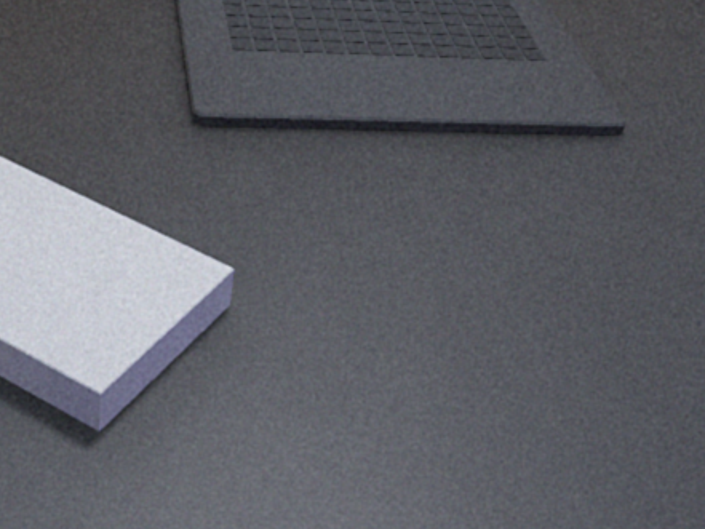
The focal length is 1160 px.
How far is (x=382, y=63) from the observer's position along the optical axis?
935 millimetres

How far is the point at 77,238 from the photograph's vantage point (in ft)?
2.233

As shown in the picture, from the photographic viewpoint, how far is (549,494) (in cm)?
62.4

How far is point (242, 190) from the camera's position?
792 millimetres

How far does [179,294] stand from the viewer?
657 millimetres

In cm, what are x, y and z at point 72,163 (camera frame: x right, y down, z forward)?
(-19.1, -6.9, 78.7)

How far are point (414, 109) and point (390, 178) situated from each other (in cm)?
8.1

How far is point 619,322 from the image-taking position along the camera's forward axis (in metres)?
0.745

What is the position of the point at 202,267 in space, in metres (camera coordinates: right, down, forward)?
(-0.088, 0.002, 0.678)

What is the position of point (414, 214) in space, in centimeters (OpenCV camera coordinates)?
(4.3, -3.4, 80.1)

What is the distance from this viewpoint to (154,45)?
92.7 cm

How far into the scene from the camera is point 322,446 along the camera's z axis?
0.625 meters

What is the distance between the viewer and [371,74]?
3.012 ft
